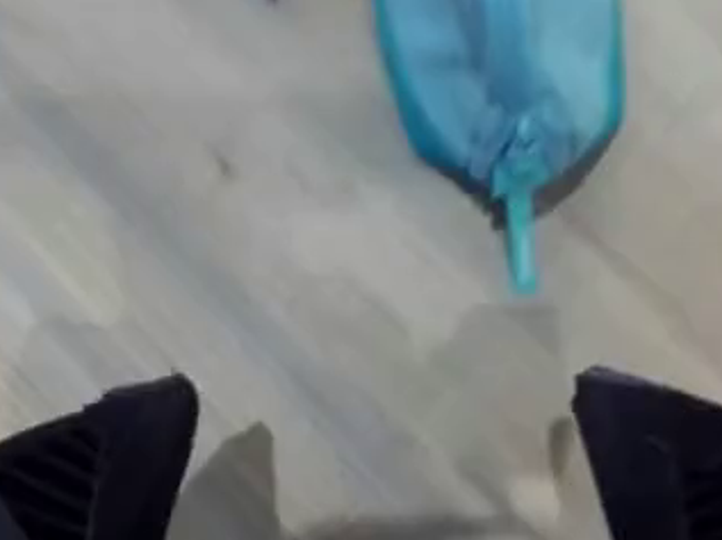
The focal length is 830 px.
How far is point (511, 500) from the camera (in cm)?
28.1
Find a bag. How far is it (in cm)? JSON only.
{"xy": [499, 37], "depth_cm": 22.5}
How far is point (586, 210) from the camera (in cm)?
29.8
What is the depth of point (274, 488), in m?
0.28
